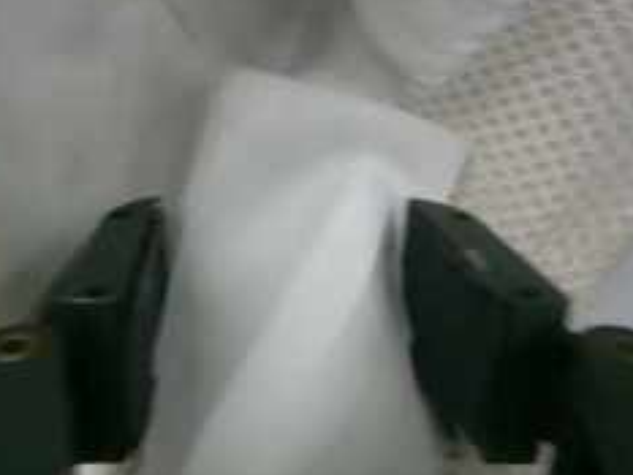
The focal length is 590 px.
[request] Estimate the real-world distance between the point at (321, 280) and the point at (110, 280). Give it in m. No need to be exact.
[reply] About 0.04 metres.
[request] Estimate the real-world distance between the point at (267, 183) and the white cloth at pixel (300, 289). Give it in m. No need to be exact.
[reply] About 0.02 metres.
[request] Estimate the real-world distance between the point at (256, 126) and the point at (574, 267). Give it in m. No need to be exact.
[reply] About 0.07 metres.
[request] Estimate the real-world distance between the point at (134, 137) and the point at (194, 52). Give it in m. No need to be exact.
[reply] About 0.02 metres.
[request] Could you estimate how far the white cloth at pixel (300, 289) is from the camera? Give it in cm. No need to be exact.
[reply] That's 10 centimetres.
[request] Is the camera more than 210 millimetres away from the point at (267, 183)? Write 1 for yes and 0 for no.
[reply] 0
